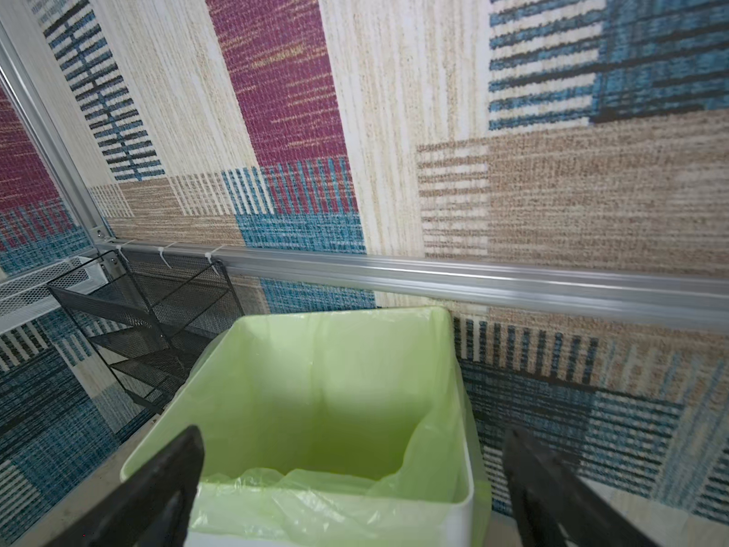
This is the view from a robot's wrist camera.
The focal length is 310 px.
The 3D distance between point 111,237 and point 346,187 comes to 60.7 centimetres.
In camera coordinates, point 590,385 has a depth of 34.2 centimetres.
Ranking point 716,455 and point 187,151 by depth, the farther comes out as point 187,151.
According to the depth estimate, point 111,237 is 64.9 centimetres from the camera.
